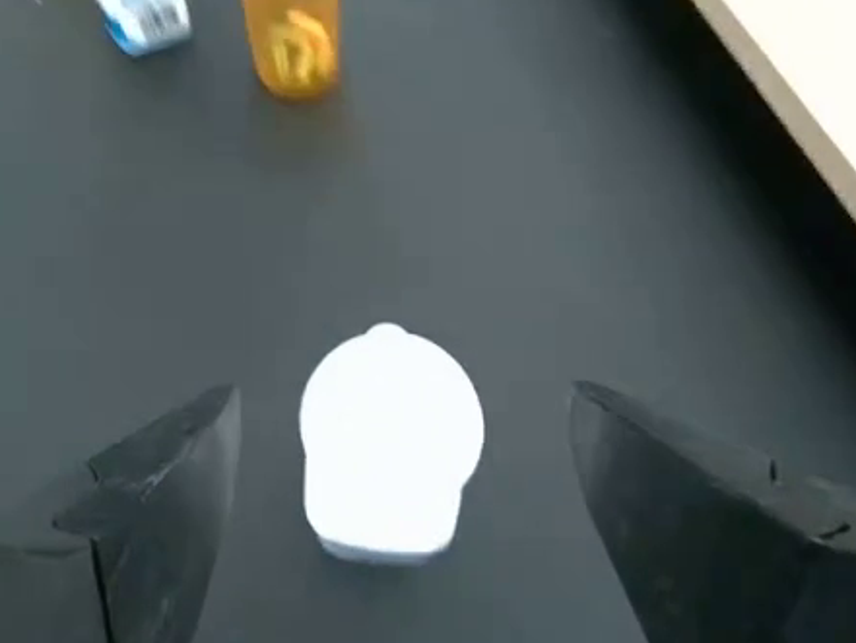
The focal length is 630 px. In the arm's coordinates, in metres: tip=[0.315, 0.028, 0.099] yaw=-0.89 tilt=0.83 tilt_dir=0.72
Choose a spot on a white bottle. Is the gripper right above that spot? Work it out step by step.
White bottle: at (391, 418)
Spot straight below the gripper: (395, 446)
Offset right in the picture ≈ -0.001 m
Offset up in the picture ≈ 0.007 m
Picture right, in the arm's axes = (cos(yaw), sin(yaw)) = (cos(-0.89), sin(-0.89)) = (0.629, -0.777)
Picture up, in the arm's axes = (-sin(yaw), cos(yaw)) = (0.777, 0.629)
Move = offset right · picture right + offset up · picture up = -0.001 · (0.629, -0.777) + 0.007 · (0.777, 0.629) = (0.005, 0.005) m
New position = tip + move = (0.315, 0.028) + (0.005, 0.005) = (0.320, 0.033) m
Length of the move = √(0.005² + 0.005²) = 0.007 m
Lined up (within 0.02 m)? 0.007 < 0.02, so yes
